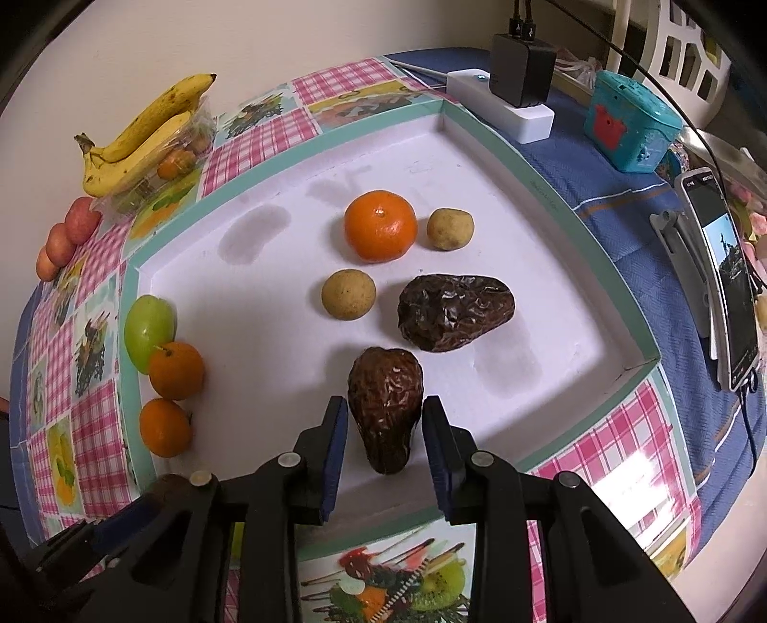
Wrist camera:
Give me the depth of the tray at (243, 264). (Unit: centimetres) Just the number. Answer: 17.9
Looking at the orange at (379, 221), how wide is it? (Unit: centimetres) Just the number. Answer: 3.7
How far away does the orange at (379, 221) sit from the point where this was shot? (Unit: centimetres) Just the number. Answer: 13.7
